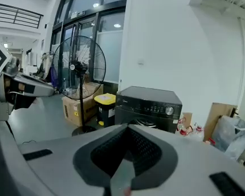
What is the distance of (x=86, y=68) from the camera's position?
1.05 metres

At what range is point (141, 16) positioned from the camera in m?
1.07

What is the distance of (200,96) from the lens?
43.03 inches

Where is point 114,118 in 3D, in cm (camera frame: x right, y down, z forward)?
(-15.6, 38.2, 163.7)

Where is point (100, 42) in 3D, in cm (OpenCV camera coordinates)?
(-58.4, -137.2, 189.0)

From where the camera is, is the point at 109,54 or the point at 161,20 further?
the point at 109,54

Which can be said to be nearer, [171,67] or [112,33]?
[171,67]

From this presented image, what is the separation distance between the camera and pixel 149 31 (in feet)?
3.67

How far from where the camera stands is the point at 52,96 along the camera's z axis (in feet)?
8.84

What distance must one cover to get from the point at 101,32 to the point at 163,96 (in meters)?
2.14

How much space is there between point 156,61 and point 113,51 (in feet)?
3.53

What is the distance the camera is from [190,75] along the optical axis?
1074mm

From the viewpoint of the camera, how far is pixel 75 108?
1.39 meters

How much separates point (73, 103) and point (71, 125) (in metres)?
0.47

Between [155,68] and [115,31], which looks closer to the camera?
[155,68]

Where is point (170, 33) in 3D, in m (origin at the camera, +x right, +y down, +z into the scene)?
(0.747, -0.994, 0.998)

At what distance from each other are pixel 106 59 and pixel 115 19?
104.0 cm

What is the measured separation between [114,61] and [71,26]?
2214mm

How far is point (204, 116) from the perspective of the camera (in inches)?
44.98

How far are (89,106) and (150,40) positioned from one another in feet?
5.26

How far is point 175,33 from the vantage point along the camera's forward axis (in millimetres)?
970
